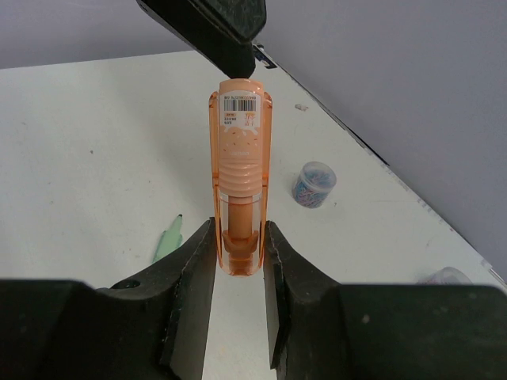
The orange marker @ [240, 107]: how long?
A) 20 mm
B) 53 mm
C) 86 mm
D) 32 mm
C
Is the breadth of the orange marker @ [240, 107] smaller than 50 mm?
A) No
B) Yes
B
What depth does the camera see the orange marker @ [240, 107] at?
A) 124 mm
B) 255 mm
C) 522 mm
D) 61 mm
A
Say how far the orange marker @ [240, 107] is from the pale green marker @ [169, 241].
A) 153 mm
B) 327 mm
B
